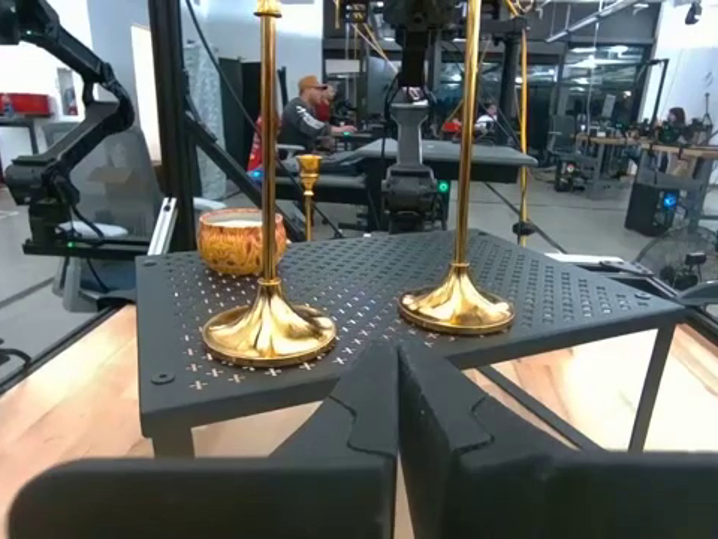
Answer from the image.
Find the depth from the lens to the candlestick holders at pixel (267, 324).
9.0 inches
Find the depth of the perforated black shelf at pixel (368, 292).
12.6 inches
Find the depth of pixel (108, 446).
14.4 inches
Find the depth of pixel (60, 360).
19.1 inches
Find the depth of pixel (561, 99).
204.3 inches
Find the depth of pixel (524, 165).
46.9 inches
